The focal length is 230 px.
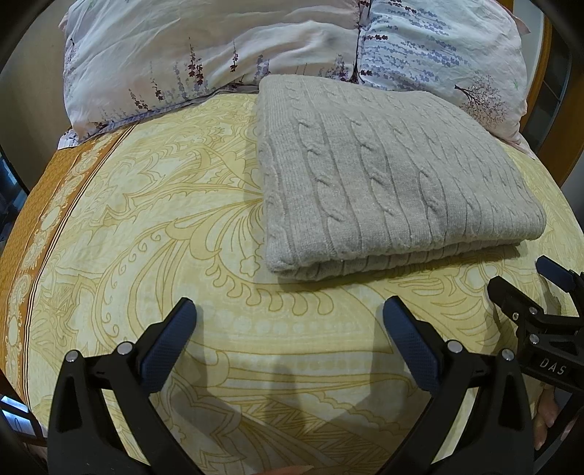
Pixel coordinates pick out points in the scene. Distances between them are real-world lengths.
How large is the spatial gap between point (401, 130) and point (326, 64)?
7.89 inches

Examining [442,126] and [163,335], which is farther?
[442,126]

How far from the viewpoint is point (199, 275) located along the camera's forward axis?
0.120m

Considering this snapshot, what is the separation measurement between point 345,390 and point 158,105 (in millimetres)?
390

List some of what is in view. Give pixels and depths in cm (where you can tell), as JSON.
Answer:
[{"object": "grey cable-knit sweater", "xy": [383, 172]}, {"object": "yellow patterned bedsheet", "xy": [164, 238], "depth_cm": 13.2}, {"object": "sheet", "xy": [47, 205]}]

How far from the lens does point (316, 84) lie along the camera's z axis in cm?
16.5

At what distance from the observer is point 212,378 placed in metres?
0.091

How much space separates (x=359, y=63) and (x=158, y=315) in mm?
385

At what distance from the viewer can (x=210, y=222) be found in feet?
0.461

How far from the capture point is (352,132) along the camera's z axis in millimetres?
122

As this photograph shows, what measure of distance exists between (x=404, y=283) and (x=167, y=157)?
8.69 inches

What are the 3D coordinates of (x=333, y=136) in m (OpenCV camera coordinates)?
(0.025, -0.060, 0.121)

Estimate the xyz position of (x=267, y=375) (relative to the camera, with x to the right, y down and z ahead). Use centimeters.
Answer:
(-1.1, 6.6, 9.4)

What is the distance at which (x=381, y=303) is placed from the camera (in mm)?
113

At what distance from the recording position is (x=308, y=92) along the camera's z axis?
15.4 centimetres

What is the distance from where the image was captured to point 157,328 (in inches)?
3.01

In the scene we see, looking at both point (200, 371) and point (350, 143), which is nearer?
point (200, 371)

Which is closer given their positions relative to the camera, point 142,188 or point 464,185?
point 464,185
